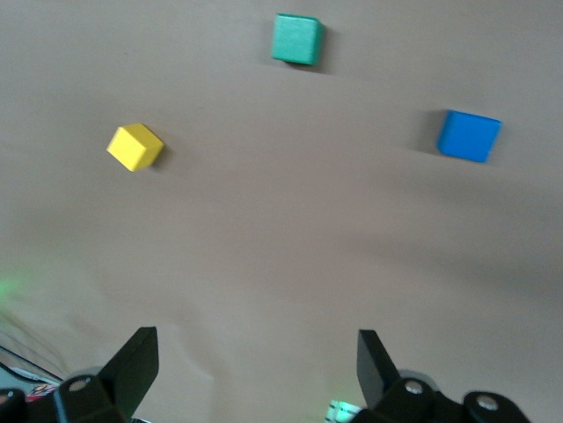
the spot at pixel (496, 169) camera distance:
0.442 meters
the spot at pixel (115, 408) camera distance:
0.092 meters
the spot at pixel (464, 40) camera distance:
0.402 meters
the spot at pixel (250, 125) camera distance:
0.501 meters
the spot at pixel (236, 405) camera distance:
0.722 meters
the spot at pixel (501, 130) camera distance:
0.426 meters
